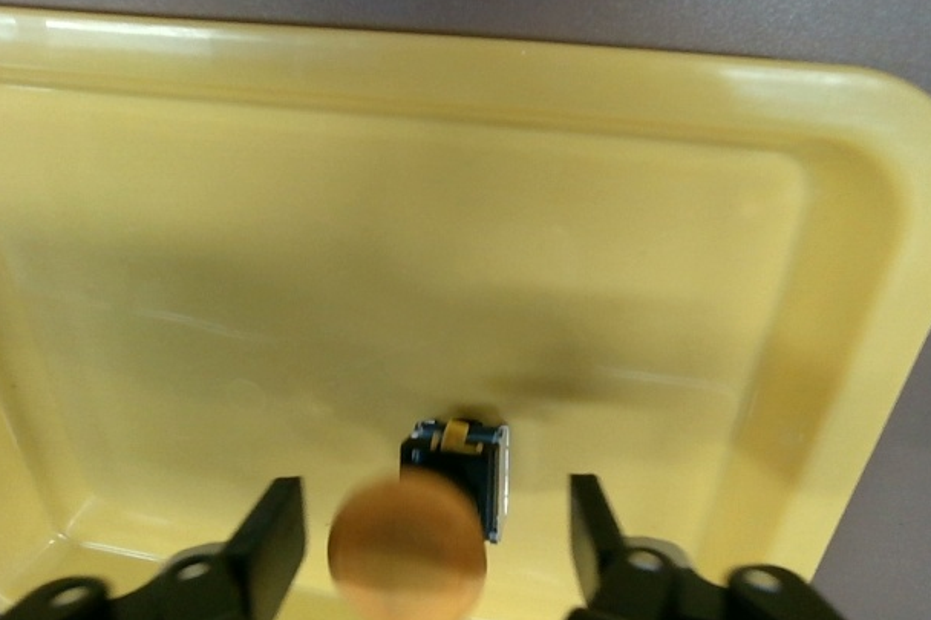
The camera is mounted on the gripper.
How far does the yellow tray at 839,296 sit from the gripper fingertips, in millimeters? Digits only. 118
